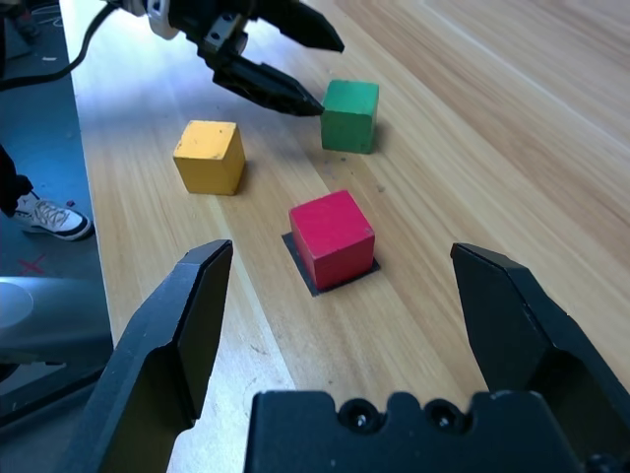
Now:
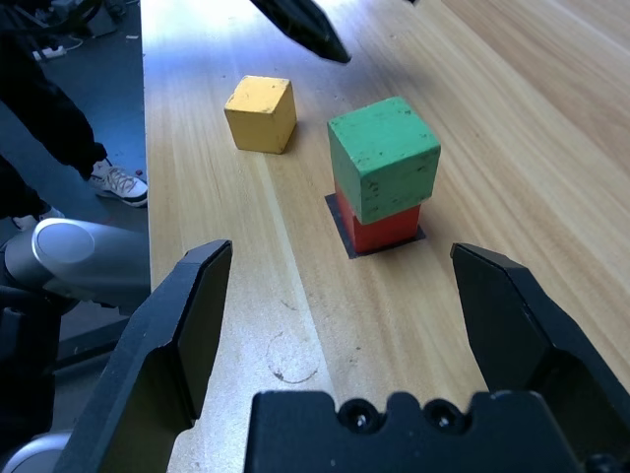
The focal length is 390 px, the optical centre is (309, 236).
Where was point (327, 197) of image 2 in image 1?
[284, 236]
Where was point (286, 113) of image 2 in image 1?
[236, 156]
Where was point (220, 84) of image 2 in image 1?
[163, 124]
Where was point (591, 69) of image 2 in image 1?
[505, 99]
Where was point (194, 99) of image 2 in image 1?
[137, 141]
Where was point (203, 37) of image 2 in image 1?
[139, 76]
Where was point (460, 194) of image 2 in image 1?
[407, 224]
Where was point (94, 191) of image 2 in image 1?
[21, 228]
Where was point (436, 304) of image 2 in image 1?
[397, 332]
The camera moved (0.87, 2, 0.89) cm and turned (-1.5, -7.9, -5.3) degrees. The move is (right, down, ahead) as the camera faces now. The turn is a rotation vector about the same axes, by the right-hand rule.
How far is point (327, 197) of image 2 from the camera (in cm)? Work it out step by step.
Same point in image 1: (284, 236)
Lens distortion: small
Without the rotation = (284, 236) rotated by (1.5, 7.9, 5.3) degrees = (338, 226)
Shift in y = 226 - 197 = 29 px
Pixels from centre = 226 - 236 = -10 px
Depth = (focal length × move down - pixels from centre × move ahead) / shift = (390 × 2 - (-10) × 0.89) / 29 = (780 - (-8.9)) / 29 = 788.9 / 29 = 27.2 cm
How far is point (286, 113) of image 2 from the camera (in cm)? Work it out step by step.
Same point in image 1: (236, 156)
Lens distortion: small
Without the rotation = (236, 156) rotated by (1.5, 7.9, 5.3) degrees = (298, 143)
Shift in y = 143 - 113 = 30 px
Pixels from centre = 143 - 236 = -93 px
Depth = (focal length × move down - pixels from centre × move ahead) / shift = (390 × 2 - (-93) × 0.89) / 30 = (780 - (-82.77)) / 30 = 862.77 / 30 = 28.8 cm
